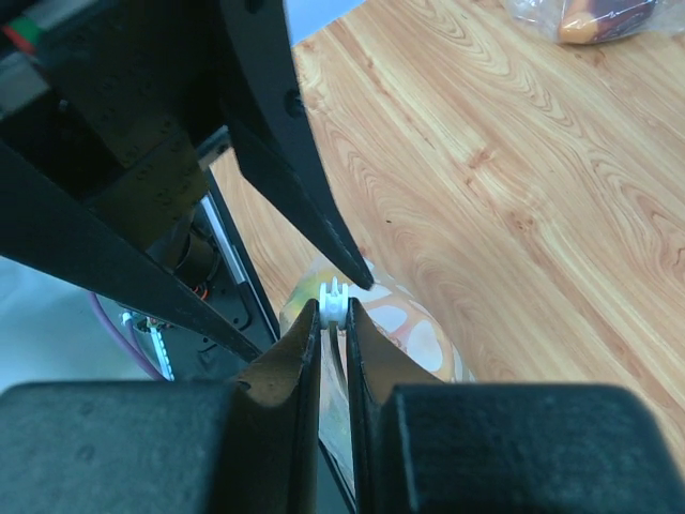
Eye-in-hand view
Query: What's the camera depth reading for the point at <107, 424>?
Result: Roughly 0.031 m
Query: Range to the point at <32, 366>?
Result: Roughly 0.513 m
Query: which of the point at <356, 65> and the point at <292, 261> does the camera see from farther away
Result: The point at <356, 65>
